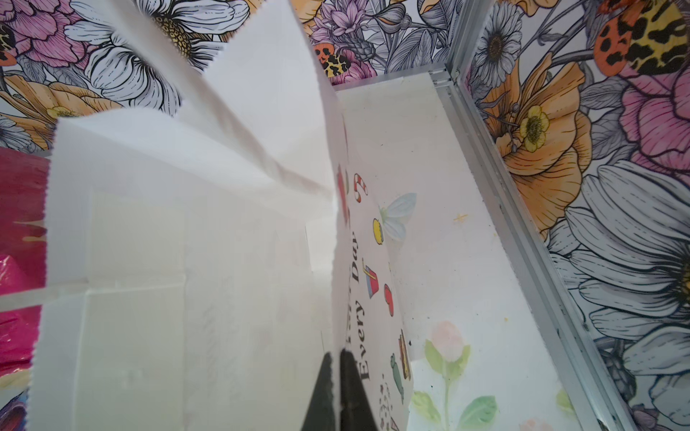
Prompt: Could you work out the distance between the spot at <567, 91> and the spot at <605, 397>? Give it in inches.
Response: Around 15.2in.

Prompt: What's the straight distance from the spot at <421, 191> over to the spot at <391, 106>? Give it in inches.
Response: Around 7.6in.

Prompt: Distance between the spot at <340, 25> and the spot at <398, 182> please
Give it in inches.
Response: Around 11.8in.

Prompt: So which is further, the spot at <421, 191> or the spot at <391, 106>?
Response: The spot at <391, 106>.

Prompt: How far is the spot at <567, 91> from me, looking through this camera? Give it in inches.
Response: Around 12.8in.

